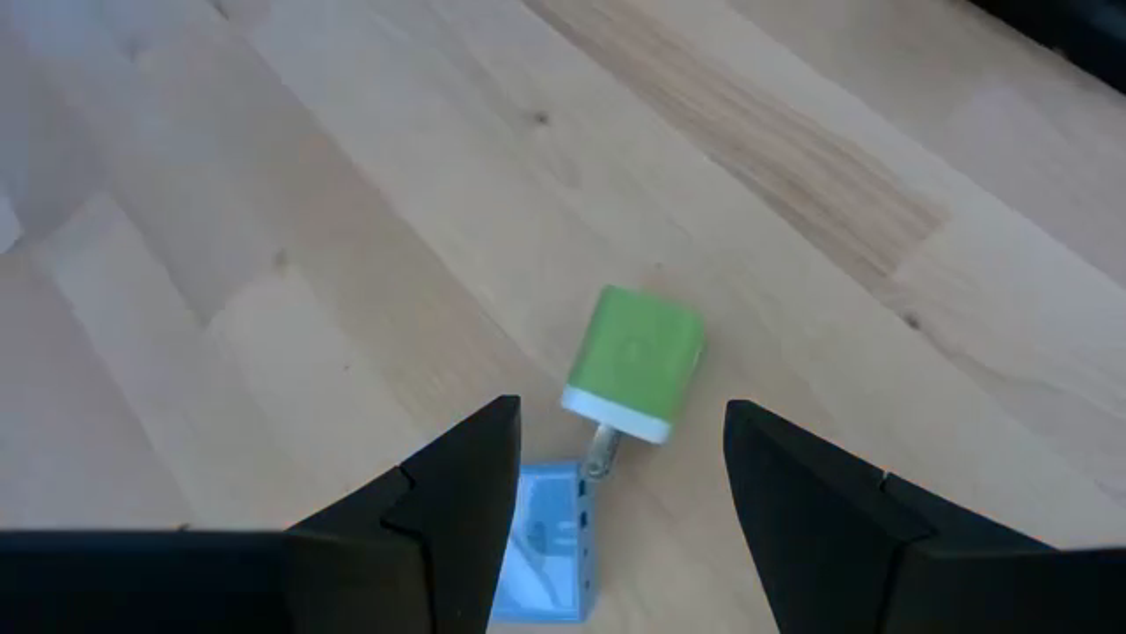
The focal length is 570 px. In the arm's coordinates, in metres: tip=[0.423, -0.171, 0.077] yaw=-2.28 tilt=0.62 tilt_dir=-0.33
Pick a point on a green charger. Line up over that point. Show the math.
Green charger: at (636, 363)
Going straight down, the gripper lands at: (652, 431)
Gap right in the image ~ -0.004 m
Gap up in the image ~ 0.019 m
Image right, in the arm's axes = (cos(yaw), sin(yaw)) = (cos(-2.28), sin(-2.28)) = (-0.651, -0.759)
Image up, in the arm's axes = (-sin(yaw), cos(yaw)) = (0.759, -0.651)
Move = gap right * image right + gap up * image up = -0.004 * (-0.651, -0.759) + 0.019 * (0.759, -0.651) = (0.017, -0.009) m
New position = tip + move = (0.423, -0.171) + (0.017, -0.009) = (0.440, -0.180) m
Length of the move = sqrt(0.017**2 + (-0.009)**2) = 0.019 m
Already lined up (within 0.02 m)? 0.019 < 0.02, so yes
